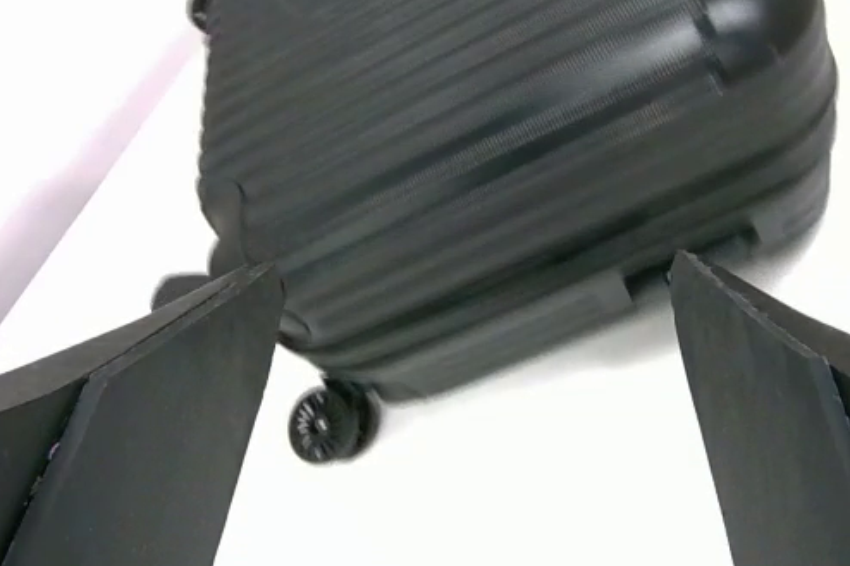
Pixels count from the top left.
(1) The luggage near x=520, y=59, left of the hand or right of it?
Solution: right
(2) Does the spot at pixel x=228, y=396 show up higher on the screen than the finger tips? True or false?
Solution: False.
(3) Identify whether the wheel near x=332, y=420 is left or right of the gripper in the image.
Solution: left
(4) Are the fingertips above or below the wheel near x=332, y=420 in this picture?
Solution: Above.
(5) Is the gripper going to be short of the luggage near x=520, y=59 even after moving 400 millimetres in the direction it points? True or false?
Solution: False.
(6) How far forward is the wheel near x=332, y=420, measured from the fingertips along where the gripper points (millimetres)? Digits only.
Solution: 98
